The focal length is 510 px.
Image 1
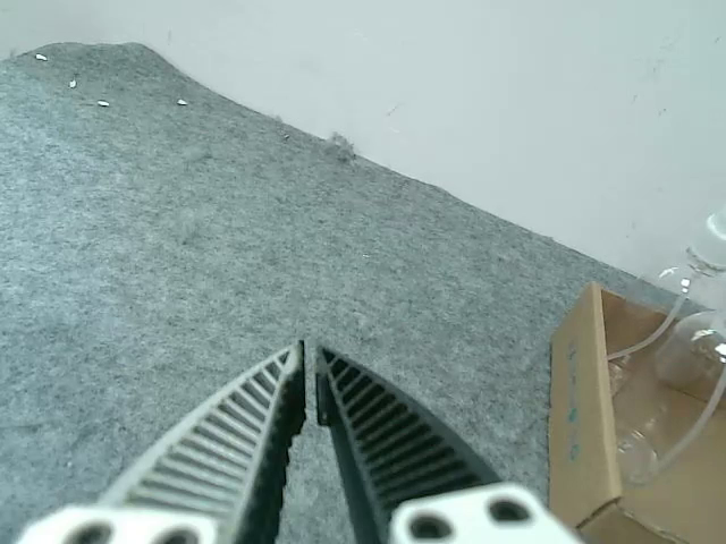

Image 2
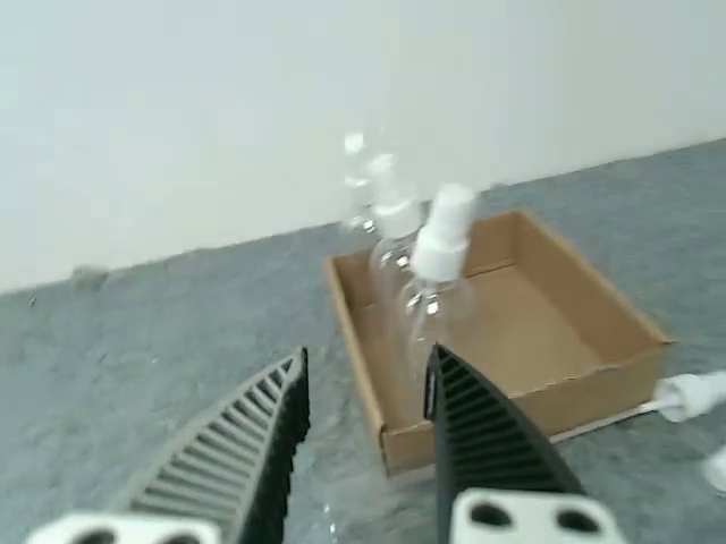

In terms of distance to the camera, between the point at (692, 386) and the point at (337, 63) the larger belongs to the point at (337, 63).
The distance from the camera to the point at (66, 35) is 39.0 centimetres.
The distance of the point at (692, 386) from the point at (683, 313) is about 7.8 centimetres.
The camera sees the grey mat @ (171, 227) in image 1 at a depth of 39.0 centimetres.
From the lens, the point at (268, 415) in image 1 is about 10.4 centimetres away.
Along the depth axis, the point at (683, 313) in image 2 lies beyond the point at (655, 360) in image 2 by 5.9 centimetres.
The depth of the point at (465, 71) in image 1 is 48.1 centimetres.
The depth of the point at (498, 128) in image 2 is 47.6 centimetres.
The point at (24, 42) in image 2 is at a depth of 39.0 centimetres.
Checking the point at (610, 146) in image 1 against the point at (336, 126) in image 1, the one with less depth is the point at (610, 146) in image 1.
